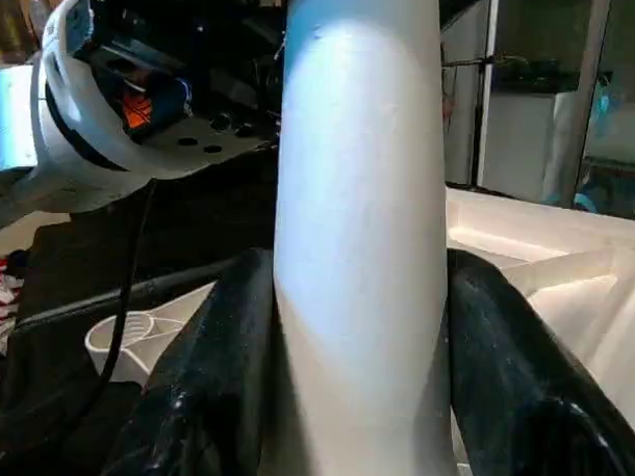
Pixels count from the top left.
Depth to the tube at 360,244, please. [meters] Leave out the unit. 0.085
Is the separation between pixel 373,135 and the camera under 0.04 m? Nope.
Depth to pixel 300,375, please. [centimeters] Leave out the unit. 8.5
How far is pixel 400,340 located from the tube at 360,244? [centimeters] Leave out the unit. 2.1
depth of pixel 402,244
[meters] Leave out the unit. 0.086
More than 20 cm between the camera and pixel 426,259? Nope.
